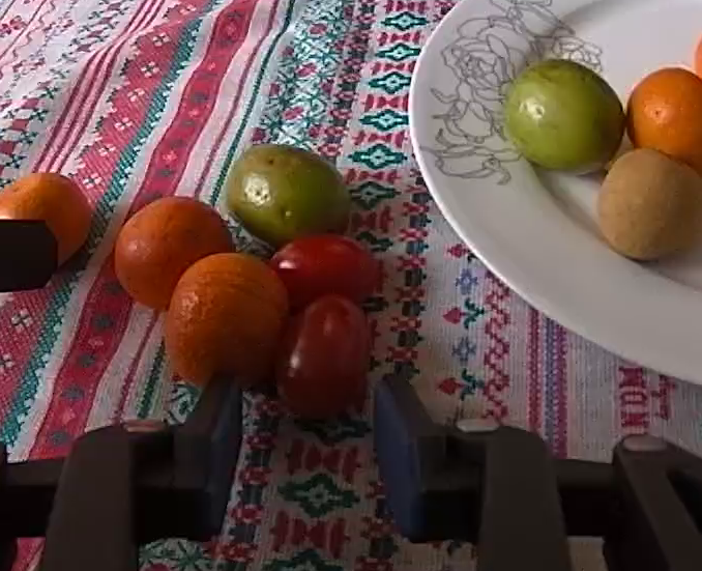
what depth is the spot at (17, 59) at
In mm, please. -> 308 millimeters
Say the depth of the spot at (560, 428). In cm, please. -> 16.4 centimeters
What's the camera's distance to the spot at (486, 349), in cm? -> 18.1 centimeters
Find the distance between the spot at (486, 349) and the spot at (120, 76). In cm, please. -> 18.2 centimeters
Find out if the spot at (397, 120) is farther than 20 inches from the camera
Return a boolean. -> false
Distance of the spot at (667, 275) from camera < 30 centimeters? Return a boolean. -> true
